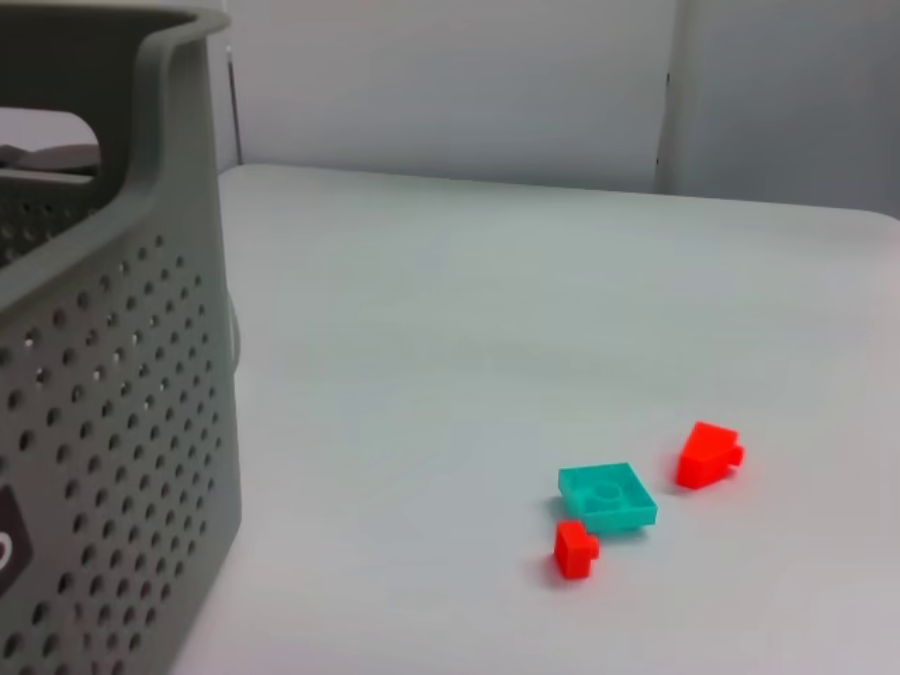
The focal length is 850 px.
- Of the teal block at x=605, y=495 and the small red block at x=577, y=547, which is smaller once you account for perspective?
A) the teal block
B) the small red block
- B
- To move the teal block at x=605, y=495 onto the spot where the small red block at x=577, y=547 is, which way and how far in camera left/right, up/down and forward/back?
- Left: 17mm, down: 13mm and back: 35mm.
